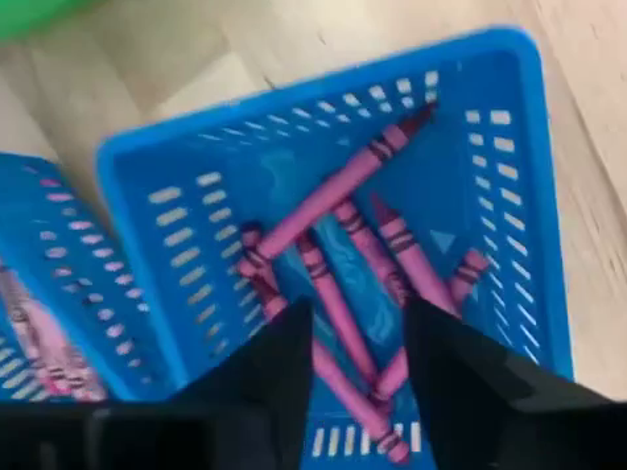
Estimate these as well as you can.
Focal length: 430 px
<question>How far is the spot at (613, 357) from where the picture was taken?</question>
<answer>160 millimetres</answer>
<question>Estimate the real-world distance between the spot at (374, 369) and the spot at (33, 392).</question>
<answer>171 millimetres</answer>
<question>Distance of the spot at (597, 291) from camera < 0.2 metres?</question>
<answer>yes</answer>
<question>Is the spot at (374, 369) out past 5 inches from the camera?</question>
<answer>yes</answer>
